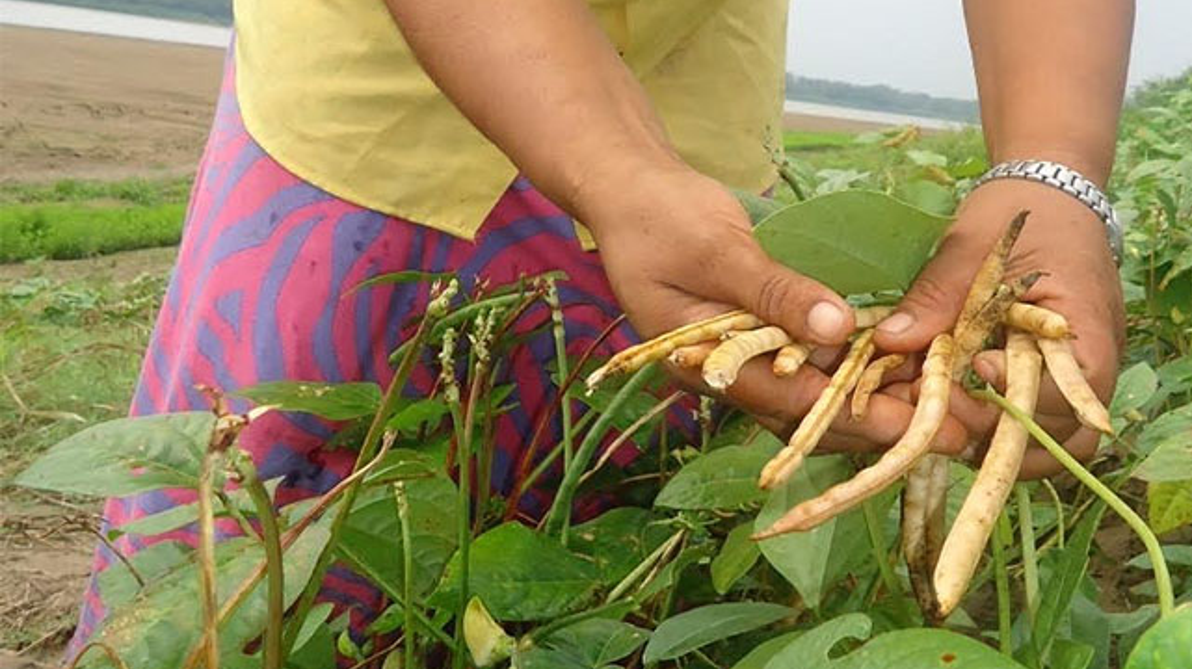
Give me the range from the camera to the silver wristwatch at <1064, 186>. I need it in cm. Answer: Around 86.6 centimetres.
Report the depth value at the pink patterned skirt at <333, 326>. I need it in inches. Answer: Around 44.7 inches.
